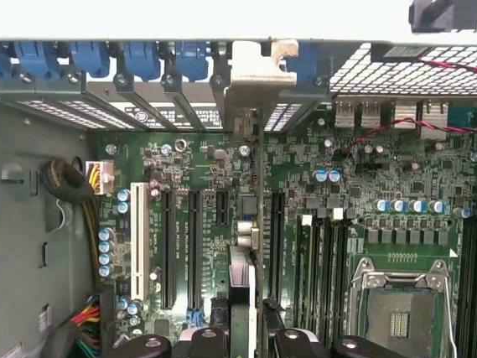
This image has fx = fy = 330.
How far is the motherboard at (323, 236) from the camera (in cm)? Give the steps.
Real size ≈ 27.5 cm
Opposite edges: (99, 213), (462, 251)
Apparent size = √((462 − 99)² + (251 − 213)²) = 365 px
Distance = focal length × real size ÷ apparent size = 330 × 27.5 ÷ 365 = 24.9 cm
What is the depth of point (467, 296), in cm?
24.4
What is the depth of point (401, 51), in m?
0.107
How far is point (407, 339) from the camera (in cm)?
24.9
